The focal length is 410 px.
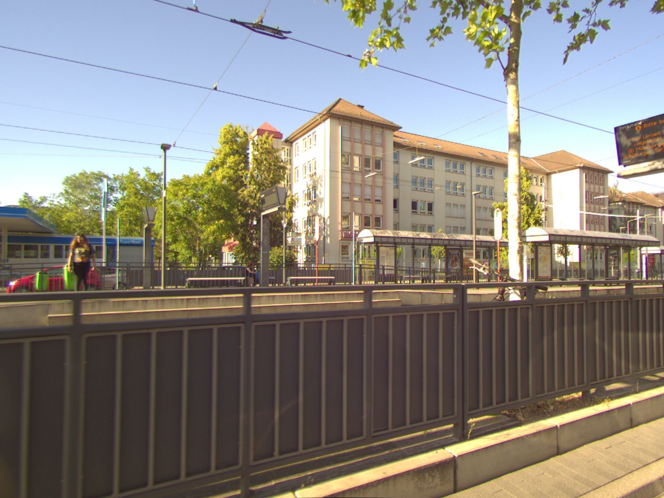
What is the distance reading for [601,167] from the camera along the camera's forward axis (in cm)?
6895

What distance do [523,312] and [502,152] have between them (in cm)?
131

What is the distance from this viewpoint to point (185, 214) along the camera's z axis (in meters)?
39.1

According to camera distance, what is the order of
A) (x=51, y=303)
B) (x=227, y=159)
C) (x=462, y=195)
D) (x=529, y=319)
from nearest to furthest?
1. (x=529, y=319)
2. (x=51, y=303)
3. (x=227, y=159)
4. (x=462, y=195)

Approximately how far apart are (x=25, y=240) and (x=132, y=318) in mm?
42658

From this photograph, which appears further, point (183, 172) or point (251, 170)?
point (251, 170)

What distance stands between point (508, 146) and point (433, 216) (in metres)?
57.2

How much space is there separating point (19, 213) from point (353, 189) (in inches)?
1185

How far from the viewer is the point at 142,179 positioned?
3180 inches

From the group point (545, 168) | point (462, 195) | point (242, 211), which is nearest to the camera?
point (242, 211)

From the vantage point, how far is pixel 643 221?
244 feet

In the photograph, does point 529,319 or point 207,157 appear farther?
point 207,157

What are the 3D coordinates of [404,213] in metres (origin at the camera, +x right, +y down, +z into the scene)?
(10.17, -4.83, 56.69)

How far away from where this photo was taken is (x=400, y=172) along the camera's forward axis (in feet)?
185

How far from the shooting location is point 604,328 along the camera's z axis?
3.44 m

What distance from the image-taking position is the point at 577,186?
218 feet

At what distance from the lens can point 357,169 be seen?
46.6 metres

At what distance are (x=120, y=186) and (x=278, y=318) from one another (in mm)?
79927

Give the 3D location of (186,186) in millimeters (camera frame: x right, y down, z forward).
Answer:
(-13221, -5468, 37740)

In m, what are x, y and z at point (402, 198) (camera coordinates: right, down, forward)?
(9.87, -6.75, 56.60)

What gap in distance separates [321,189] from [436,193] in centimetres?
2149

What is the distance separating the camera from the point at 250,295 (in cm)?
1185

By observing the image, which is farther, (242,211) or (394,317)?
(242,211)
